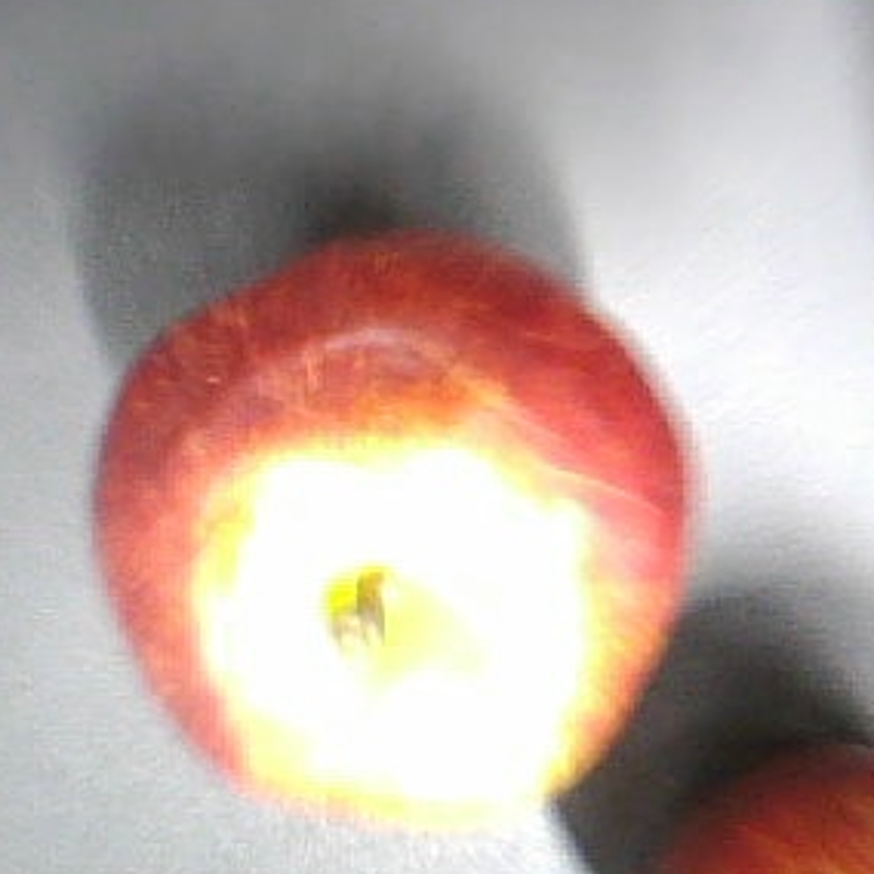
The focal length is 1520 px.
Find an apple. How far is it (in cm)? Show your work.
Location: (395, 472)
Edges: (273, 275), (535, 801)
Apparent size = √((535 − 273)² + (801 − 275)²) = 588 px
Real size ≈ 6.5 cm
Distance from the camera = focal length × real size ÷ apparent size = 1520 × 6.5 ÷ 588 = 16.8 cm
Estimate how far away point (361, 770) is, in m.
0.16
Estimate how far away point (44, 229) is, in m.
0.23
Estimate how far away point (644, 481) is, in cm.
16.2
